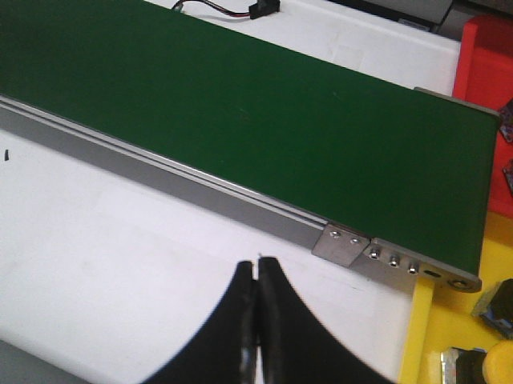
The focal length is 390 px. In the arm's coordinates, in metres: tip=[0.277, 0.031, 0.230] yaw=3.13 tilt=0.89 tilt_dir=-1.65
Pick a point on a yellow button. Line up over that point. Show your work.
Yellow button: at (498, 364)
Going straight down, the gripper lands at: (242, 367)
Error right in the picture: about 0.154 m
Error up in the picture: about -0.007 m
Picture right, in the arm's axes = (cos(yaw), sin(yaw)) = (cos(3.13), sin(3.13)) = (-1.000, 0.012)
Picture up, in the arm's axes = (-sin(yaw), cos(yaw)) = (-0.012, -1.000)
Move = error right * picture right + error up * picture up = 0.154 * (-1.000, 0.012) + (-0.007) * (-0.012, -1.000) = (-0.154, 0.009) m
Goal = tip + move = (0.277, 0.031) + (-0.154, 0.009) = (0.123, 0.040) m
Distance to move = sqrt((-0.154)^2 + 0.009^2) = 0.154 m
Lined up to begin with (within 0.02 m)? 0.154 >= 0.02, so no
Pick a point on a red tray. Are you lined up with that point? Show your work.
Red tray: at (483, 83)
Going straight down, the gripper lands at: (242, 367)
Error right in the picture: about 0.274 m
Error up in the picture: about 0.291 m
Picture right, in the arm's axes = (cos(yaw), sin(yaw)) = (cos(3.13), sin(3.13)) = (-1.000, 0.012)
Picture up, in the arm's axes = (-sin(yaw), cos(yaw)) = (-0.012, -1.000)
Move = error right * picture right + error up * picture up = 0.274 * (-1.000, 0.012) + 0.291 * (-0.012, -1.000) = (-0.277, -0.288) m
Goal = tip + move = (0.277, 0.031) + (-0.277, -0.288) = (0.000, -0.257) m
Distance to move = sqrt((-0.277)^2 + (-0.288)^2) = 0.400 m
Lined up (within 0.02 m)? 0.400 >= 0.02, so no
